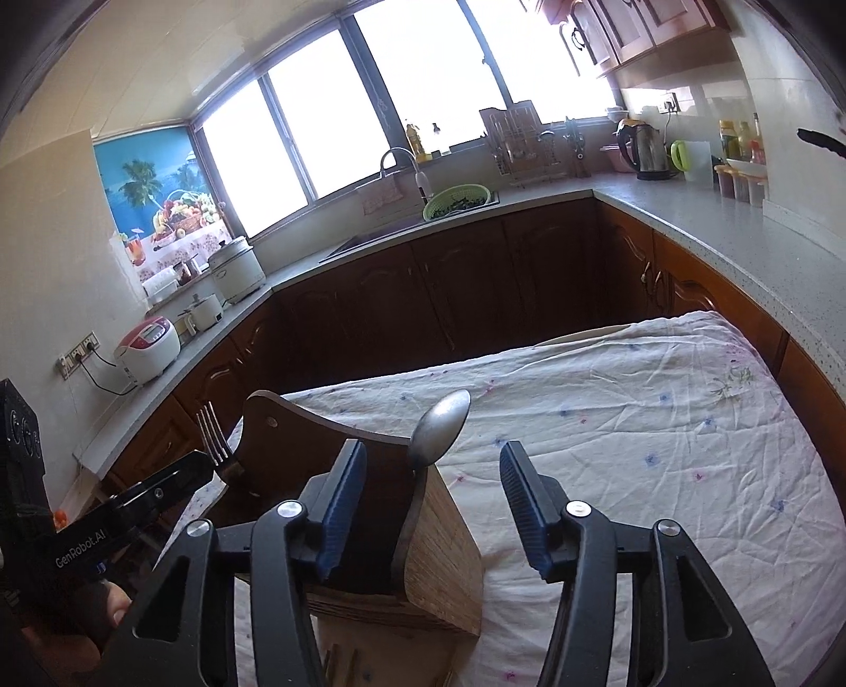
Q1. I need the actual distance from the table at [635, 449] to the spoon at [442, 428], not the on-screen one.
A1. It's about 0.215 meters.

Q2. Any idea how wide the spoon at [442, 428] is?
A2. It's about 0.015 meters across.

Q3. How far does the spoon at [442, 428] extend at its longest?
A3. Best guess, 0.036 meters.

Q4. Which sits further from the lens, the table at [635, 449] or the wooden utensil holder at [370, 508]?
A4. The table is further.

